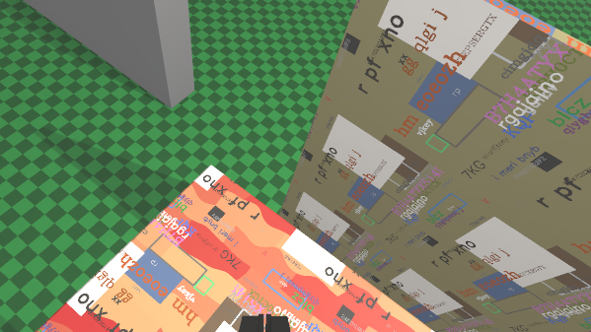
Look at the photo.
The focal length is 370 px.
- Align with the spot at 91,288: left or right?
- Left.
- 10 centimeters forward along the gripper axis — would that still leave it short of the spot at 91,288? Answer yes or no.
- Yes.
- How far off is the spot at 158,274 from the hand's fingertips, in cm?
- 22.4 centimeters.
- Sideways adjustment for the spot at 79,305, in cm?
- Left 16.9 centimeters.
